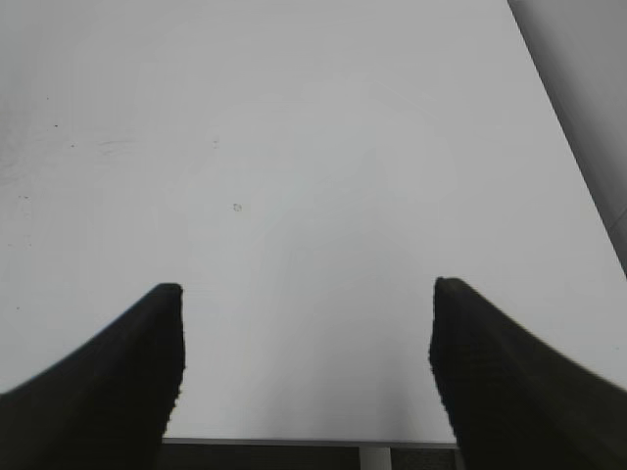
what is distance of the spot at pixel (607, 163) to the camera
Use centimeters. 46.8 cm.
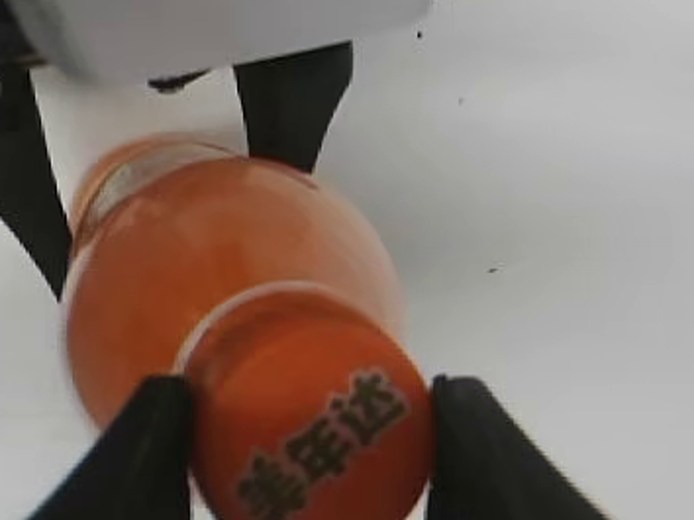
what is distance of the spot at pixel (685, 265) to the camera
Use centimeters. 41.0 cm.
